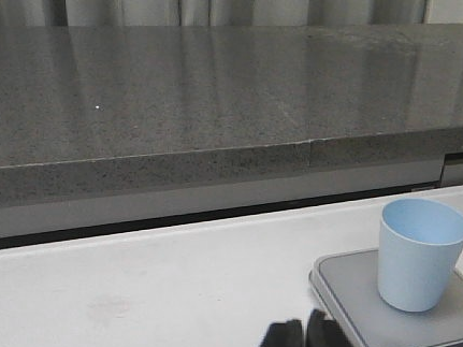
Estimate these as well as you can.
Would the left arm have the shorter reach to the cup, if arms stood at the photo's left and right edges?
no

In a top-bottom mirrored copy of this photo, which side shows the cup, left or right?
right

